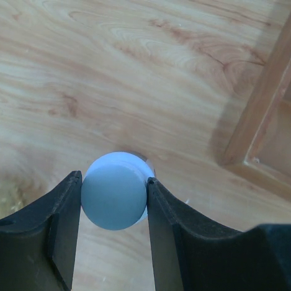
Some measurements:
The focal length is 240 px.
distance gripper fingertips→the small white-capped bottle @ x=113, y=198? 0.7 in.
